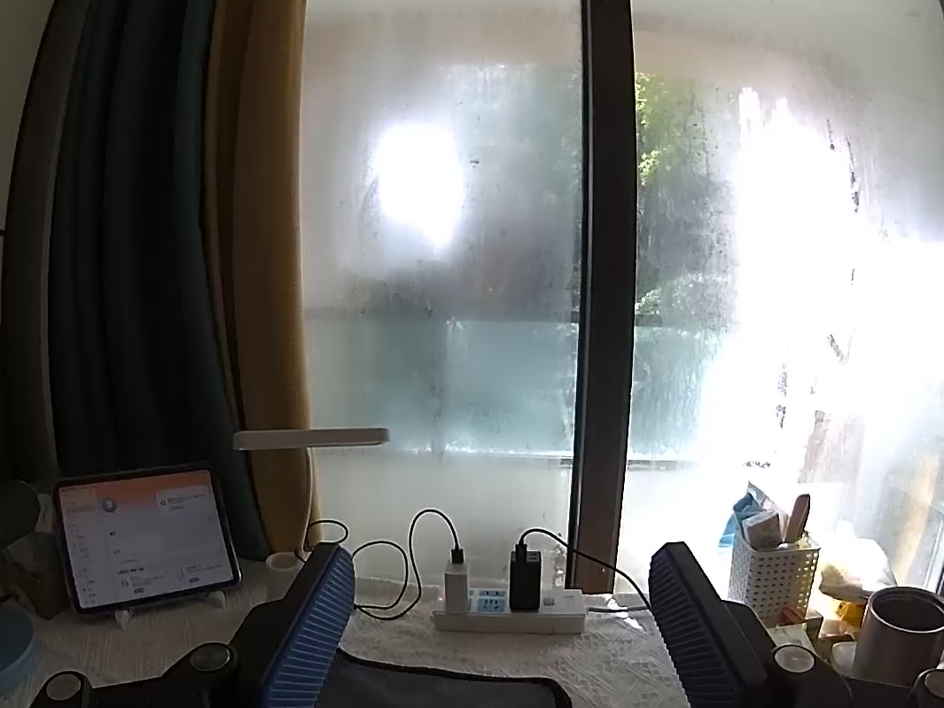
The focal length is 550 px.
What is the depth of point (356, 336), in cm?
82.0
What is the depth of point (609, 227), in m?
0.737
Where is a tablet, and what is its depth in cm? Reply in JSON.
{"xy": [142, 538], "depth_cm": 58.8}
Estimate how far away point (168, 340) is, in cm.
66.9
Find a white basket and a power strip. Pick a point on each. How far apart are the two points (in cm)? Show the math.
White basket: at (772, 582), depth: about 58.7 cm
Power strip: at (560, 610), depth: about 64.4 cm
Gap in the image plane: about 26.1 cm
Depth gap = 64.4 - 58.7 = 5.7 cm
Straight-line distance = sqrt(gap in the image plane^2 + depth gap^2) = sqrt(26.1^2 + 5.7^2) = 26.7 cm
